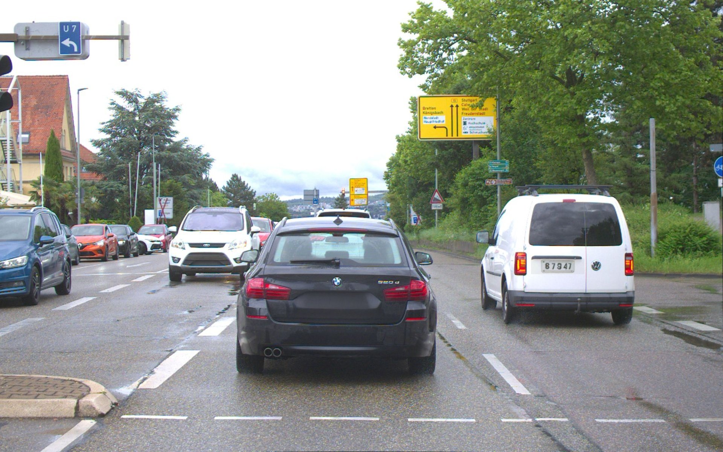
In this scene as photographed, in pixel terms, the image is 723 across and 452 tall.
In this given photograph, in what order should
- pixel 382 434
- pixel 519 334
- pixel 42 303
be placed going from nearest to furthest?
pixel 382 434 → pixel 519 334 → pixel 42 303

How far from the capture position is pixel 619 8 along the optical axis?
3959cm

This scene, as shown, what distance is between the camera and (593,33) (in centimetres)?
3876

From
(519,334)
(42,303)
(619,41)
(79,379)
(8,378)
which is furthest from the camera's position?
(619,41)

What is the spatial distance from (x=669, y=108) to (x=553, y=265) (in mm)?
26223

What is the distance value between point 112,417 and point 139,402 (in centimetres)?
91

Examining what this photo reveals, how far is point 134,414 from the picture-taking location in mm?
9732

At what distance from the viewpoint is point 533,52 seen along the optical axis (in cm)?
4435

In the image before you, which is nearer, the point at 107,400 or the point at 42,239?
the point at 107,400

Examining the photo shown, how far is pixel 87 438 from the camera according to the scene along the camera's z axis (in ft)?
28.4

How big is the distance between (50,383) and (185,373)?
6.03 feet

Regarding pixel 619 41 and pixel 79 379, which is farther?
pixel 619 41

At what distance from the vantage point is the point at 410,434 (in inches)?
354

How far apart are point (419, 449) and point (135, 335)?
27.5 ft

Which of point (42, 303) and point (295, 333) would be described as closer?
point (295, 333)

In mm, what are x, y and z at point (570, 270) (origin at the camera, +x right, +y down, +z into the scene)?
(2745, 631, 16770)

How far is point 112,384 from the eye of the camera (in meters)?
11.3

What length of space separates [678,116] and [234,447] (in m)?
35.6

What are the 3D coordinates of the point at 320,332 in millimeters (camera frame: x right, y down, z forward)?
(-320, 914, 10729)

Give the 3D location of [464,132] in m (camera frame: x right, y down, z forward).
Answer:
(4.72, -3.96, 57.62)

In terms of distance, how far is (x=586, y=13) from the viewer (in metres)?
39.0

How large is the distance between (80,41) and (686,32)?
70.8 ft

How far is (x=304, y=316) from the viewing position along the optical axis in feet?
35.5
